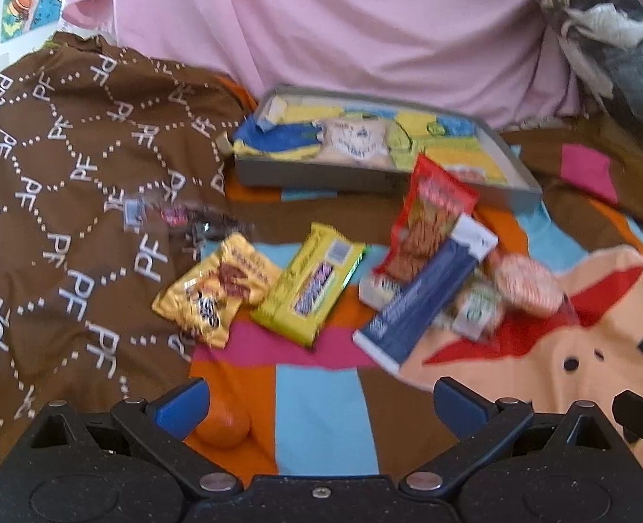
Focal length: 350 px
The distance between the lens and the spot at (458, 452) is 6.5 centimeters.
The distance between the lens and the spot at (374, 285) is 30.4 centimeters.
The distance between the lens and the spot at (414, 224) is 32.1 centimeters.
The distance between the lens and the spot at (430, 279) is 29.5 centimeters.
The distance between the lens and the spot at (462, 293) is 29.3 centimeters.
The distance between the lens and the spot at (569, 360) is 22.9 centimeters.
